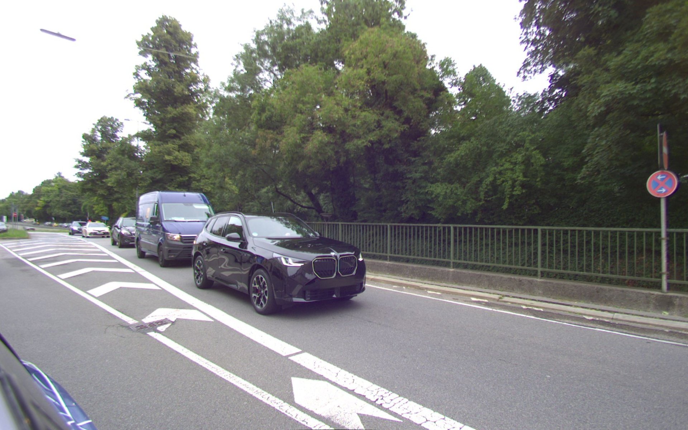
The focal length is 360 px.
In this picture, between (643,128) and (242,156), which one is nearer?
(643,128)

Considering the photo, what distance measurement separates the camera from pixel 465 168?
1505cm

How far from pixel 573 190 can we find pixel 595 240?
6.17ft

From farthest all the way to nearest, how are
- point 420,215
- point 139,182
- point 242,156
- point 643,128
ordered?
1. point 139,182
2. point 242,156
3. point 420,215
4. point 643,128

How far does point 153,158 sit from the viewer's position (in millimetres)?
37348

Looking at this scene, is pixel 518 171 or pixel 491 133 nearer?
pixel 518 171

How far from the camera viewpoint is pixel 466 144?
12.7 m

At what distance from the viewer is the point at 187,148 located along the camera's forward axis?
122 feet

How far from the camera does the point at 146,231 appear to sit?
13.1 meters

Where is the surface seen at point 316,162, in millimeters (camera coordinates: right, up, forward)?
(-820, 1844, 13180)

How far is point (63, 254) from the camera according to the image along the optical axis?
16460 millimetres

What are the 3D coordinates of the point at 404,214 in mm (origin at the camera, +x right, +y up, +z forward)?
(3268, -19, 17746)

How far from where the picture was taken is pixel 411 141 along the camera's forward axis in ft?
54.2

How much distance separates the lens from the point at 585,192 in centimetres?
1146

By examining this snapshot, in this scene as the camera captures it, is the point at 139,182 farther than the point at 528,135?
Yes

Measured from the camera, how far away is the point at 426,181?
49.9 feet

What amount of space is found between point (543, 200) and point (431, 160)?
4.40 meters

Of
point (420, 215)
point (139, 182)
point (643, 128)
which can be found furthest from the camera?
point (139, 182)

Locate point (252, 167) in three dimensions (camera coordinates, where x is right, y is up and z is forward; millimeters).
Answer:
(-5249, 2745, 21696)

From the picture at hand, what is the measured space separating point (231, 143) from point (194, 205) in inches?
343

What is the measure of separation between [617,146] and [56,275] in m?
14.6

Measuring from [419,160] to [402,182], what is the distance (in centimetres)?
162

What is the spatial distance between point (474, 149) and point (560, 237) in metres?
4.07
